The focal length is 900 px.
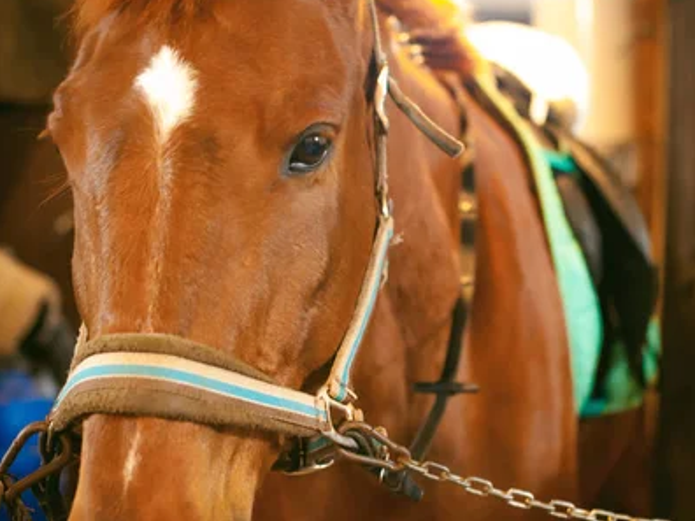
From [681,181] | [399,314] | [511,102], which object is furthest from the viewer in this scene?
[681,181]

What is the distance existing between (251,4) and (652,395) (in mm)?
3079

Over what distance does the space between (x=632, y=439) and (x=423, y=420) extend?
1242 mm

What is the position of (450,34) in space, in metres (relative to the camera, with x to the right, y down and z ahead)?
(0.22, -0.48, 1.94)

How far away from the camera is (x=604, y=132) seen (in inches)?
161

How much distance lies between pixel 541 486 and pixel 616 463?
92 cm

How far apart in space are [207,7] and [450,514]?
3.36 feet

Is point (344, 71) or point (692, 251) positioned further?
point (692, 251)

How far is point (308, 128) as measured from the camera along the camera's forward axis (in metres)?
1.14

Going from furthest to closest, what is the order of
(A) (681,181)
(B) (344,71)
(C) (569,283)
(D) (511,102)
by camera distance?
(A) (681,181) > (D) (511,102) > (C) (569,283) > (B) (344,71)

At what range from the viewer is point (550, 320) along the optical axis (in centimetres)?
184

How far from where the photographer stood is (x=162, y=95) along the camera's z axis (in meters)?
1.07

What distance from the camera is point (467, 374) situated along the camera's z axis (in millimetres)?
1684

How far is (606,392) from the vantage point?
85.9 inches

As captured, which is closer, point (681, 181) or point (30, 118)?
point (681, 181)

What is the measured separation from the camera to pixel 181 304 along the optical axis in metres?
1.02

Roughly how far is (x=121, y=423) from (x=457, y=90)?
1154 mm

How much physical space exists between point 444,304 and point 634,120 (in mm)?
2880

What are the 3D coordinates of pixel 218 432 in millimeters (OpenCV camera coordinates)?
(-149, 198, 1042)

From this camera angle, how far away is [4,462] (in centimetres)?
113

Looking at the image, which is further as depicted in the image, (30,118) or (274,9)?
(30,118)

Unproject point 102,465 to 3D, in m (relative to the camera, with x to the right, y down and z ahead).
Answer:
(-0.26, 0.22, 0.97)

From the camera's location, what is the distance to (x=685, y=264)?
3.47 meters
